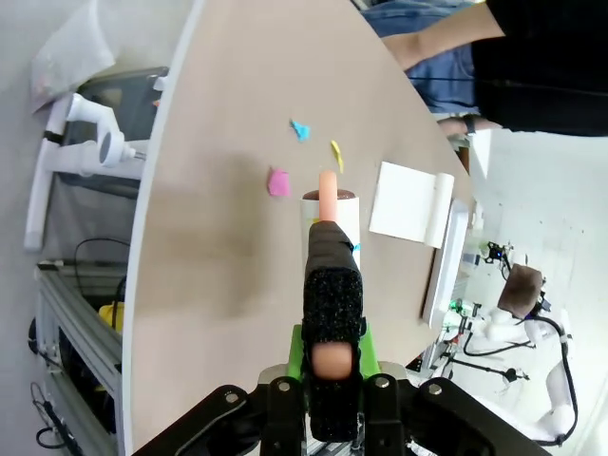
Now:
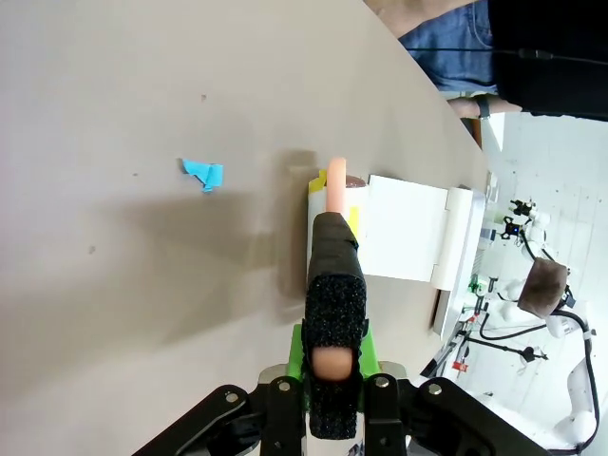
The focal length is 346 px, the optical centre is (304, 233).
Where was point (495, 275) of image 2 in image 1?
[479, 301]
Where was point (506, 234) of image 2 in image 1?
[490, 258]
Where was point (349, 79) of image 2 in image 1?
[371, 92]
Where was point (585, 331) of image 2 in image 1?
[562, 335]
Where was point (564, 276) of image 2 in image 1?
[539, 282]
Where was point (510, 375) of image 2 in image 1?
[494, 398]
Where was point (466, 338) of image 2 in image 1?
[450, 359]
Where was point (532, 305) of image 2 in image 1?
[510, 304]
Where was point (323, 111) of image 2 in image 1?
[356, 110]
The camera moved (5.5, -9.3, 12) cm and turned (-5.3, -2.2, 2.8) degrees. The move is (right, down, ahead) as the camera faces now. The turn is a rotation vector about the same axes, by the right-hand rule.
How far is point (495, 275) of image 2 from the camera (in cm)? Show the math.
Match in image 1: (479, 301)
Lens distortion: too large to triangulate
Depth by eye: about 293.9 cm
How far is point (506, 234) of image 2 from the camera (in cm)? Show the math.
Match in image 1: (490, 258)
Lens distortion: too large to triangulate
Depth by eye: about 197.5 cm
